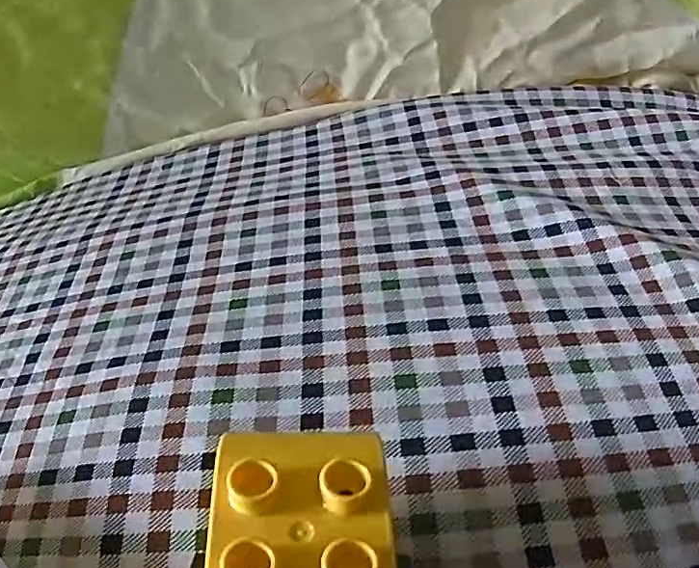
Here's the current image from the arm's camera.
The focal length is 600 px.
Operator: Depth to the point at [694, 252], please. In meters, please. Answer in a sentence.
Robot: The estimated depth of the point at [694, 252] from the camera is 0.210 m.
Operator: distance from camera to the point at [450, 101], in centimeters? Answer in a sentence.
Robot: The point at [450, 101] is at a depth of 31.9 cm.
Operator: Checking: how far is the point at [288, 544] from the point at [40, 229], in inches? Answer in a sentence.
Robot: In the real scene, the point at [288, 544] and the point at [40, 229] are separated by 10.8 in, point to point.
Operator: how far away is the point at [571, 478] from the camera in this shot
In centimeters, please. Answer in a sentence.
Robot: The point at [571, 478] sits 14.0 cm from the camera.
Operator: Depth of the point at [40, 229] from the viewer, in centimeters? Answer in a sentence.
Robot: The depth of the point at [40, 229] is 29.7 cm.
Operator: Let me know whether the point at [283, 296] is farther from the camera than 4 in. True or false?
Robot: True.
